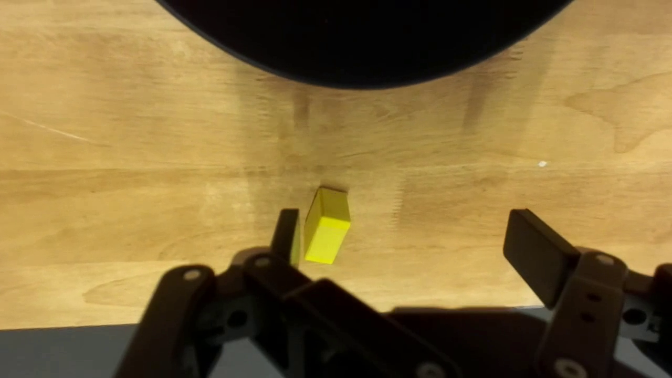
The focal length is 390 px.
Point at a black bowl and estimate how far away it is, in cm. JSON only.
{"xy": [342, 43], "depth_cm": 14.7}
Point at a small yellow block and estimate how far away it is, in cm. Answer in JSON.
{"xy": [327, 219], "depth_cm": 21.4}
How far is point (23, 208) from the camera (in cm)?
23.2
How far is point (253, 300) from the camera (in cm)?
11.2
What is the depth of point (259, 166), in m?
0.226
